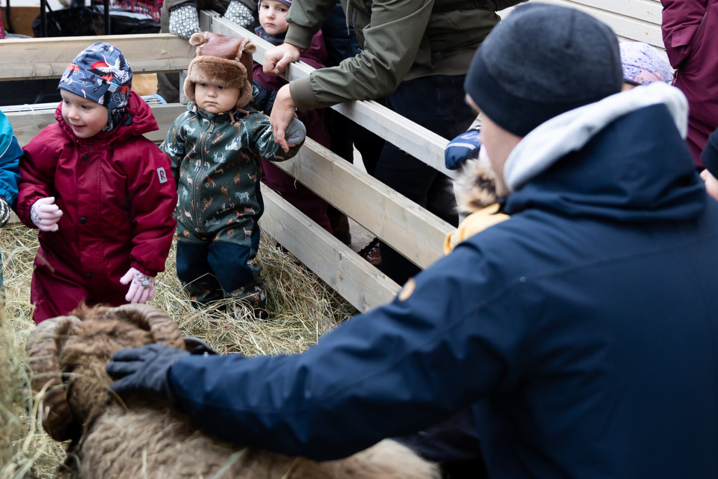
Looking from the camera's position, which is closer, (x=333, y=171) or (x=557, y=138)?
(x=557, y=138)

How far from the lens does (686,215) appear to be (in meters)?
1.70

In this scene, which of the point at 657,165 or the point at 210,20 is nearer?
the point at 657,165

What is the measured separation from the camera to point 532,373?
1658 mm

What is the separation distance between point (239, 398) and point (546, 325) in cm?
52

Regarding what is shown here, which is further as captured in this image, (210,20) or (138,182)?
(210,20)

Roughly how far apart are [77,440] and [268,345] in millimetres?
2014

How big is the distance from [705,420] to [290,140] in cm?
246

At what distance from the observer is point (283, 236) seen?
15.4 feet

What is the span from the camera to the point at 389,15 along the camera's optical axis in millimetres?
3621

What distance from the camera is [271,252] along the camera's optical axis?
15.9 ft

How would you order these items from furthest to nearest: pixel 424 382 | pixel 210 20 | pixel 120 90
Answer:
pixel 210 20 → pixel 120 90 → pixel 424 382

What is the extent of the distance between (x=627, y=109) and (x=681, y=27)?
2.16 meters

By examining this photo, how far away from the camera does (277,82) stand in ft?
14.9

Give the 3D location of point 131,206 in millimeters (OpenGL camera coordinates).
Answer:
(-865, 125, -3770)

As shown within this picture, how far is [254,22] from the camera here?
5.09 meters

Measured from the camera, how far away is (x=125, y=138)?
3.76 meters

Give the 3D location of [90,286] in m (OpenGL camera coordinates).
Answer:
(-1.03, -0.18, -3.82)

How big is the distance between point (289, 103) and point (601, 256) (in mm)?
2363

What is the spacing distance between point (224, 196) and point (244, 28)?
4.15 ft

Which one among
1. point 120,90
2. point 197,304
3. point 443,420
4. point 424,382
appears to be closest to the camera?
point 424,382

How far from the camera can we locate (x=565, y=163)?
5.64ft

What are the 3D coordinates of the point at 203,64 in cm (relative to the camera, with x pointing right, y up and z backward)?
(-61, 69, -389)
